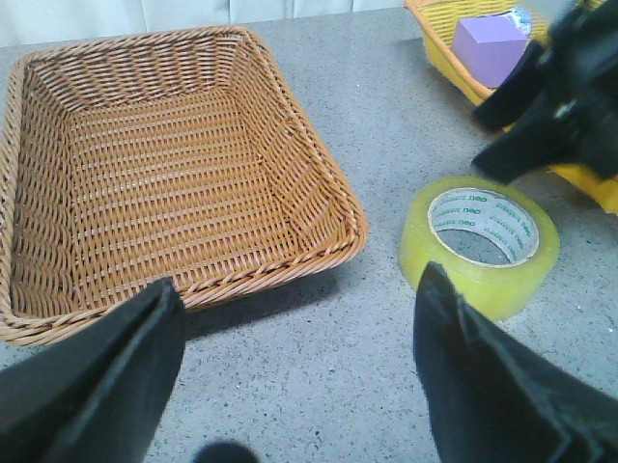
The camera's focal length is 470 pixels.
**Question:** Find the depth of the spot at pixel (127, 239).
1. 378 mm
2. 102 mm
3. 729 mm
4. 196 mm
**Answer:** 1

**Question:** So how far away from us is the spot at pixel (603, 79) in this picture?
1. 256 mm
2. 178 mm
**Answer:** 1

**Question:** How far does the spot at pixel (194, 351) lie from the point of view of this shot?
1. 75 mm
2. 329 mm
3. 158 mm
**Answer:** 2

**Question:** Which would the camera see as farther away: the spot at pixel (450, 150) or the spot at pixel (127, 305)?
1. the spot at pixel (127, 305)
2. the spot at pixel (450, 150)
**Answer:** 2

**Question:** Find out if the spot at pixel (471, 226) is farther than 200 mm from the camera
1. Yes
2. No
**Answer:** 1

**Question:** The spot at pixel (194, 351) to the spot at pixel (127, 239), how far?
1. 46 mm
2. 110 mm
3. 71 mm
**Answer:** 2

